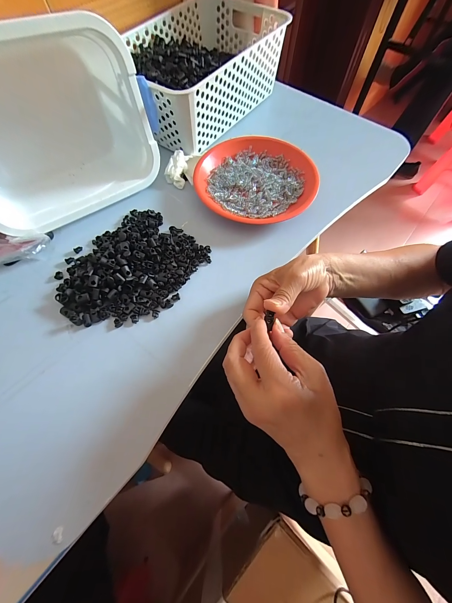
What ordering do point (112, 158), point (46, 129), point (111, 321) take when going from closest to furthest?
point (111, 321)
point (46, 129)
point (112, 158)

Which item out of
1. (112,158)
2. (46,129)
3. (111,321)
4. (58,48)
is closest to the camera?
(111,321)

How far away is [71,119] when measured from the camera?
15.65 inches

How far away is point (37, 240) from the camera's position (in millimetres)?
337

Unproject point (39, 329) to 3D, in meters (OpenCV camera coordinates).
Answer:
(-0.226, 0.034, 0.302)

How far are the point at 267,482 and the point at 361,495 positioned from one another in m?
0.251

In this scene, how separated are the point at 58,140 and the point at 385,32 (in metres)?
1.411

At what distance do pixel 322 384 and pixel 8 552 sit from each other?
296mm

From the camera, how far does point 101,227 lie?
1.244 ft

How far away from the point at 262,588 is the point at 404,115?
168.8 centimetres

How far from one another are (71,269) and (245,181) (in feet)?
0.980

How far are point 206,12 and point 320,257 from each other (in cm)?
56.1

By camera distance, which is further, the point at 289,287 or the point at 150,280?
the point at 150,280

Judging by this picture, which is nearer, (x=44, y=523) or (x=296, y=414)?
(x=296, y=414)

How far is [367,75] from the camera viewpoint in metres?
1.193

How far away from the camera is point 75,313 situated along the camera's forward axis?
308 mm

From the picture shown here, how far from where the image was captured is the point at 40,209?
1.202ft

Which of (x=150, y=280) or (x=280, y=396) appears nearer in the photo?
(x=280, y=396)

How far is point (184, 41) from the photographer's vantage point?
1.589 ft

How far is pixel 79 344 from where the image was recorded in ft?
0.981

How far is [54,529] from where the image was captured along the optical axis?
0.708ft

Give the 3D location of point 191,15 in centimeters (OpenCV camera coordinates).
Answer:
(-6.6, -54.5, 47.4)

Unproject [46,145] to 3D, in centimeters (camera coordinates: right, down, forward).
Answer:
(-28.7, -24.9, 39.7)
